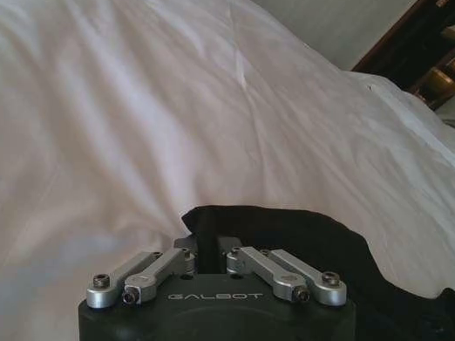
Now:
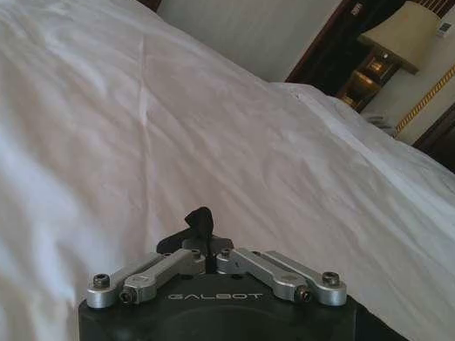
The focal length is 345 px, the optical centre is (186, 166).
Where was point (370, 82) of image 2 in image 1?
[449, 81]
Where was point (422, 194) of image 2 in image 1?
out of view
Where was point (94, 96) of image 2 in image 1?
[194, 53]
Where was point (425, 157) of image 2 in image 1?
out of view
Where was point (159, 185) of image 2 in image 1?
[269, 144]
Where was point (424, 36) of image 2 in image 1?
out of view
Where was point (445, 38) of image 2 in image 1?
out of view
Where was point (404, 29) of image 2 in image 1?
out of view
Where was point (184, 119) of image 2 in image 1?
[276, 89]
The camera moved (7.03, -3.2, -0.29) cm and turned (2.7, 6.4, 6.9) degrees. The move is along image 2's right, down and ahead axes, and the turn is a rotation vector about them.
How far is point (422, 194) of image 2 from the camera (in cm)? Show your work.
In image 1: out of view, so can't triangulate
Depth: about 92.6 cm
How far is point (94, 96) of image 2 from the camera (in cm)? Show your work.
In image 1: (194, 53)
Lens distortion: small
Without the rotation = (194, 53) rotated by (-2.7, -6.4, -6.9) degrees = (143, 72)
Disparity in x = 143 - 94 = 49 px
Pixels from centre = 143 - 186 = -43 px
Depth = (focal length * move right - pixels from centre * move ahead) / disparity = (345 * 7.03 - (-43) * (-0.29)) / 49 = (2425.35 - 12.47) / 49 = 2412.88 / 49 = 49.2 cm
